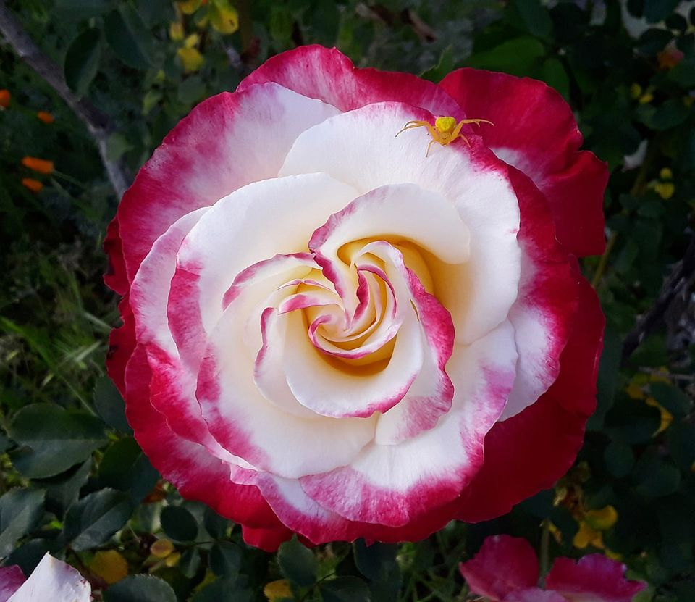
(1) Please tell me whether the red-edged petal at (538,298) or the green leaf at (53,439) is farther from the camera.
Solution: The green leaf
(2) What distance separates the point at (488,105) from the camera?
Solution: 24.0 cm
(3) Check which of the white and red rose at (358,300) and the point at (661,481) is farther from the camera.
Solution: The point at (661,481)
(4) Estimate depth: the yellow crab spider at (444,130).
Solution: 21.7 cm
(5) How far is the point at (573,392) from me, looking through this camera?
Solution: 23.7 cm
